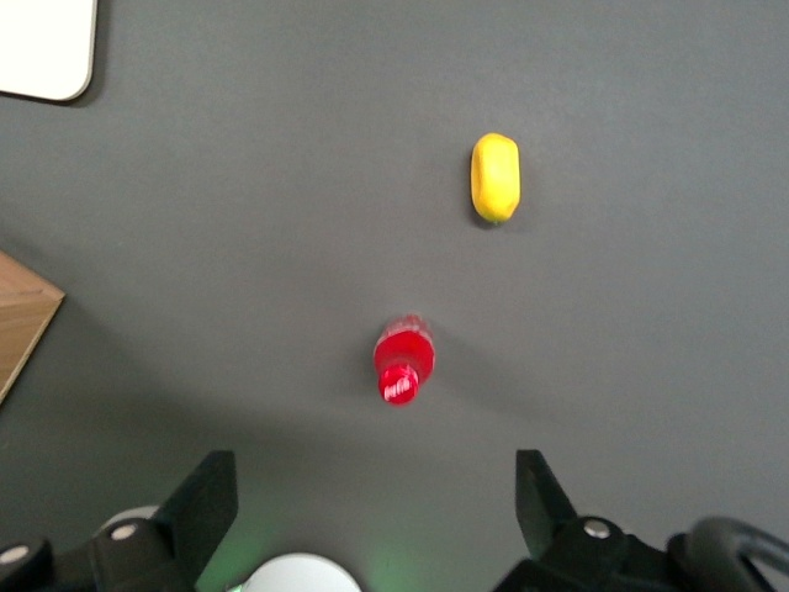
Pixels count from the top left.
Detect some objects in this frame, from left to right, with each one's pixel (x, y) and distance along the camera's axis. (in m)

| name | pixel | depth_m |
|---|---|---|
| wooden box | [28, 302] | 0.468 |
| white tray | [47, 46] | 0.486 |
| red bottle | [404, 353] | 0.361 |
| yellow plastic object | [494, 165] | 0.443 |

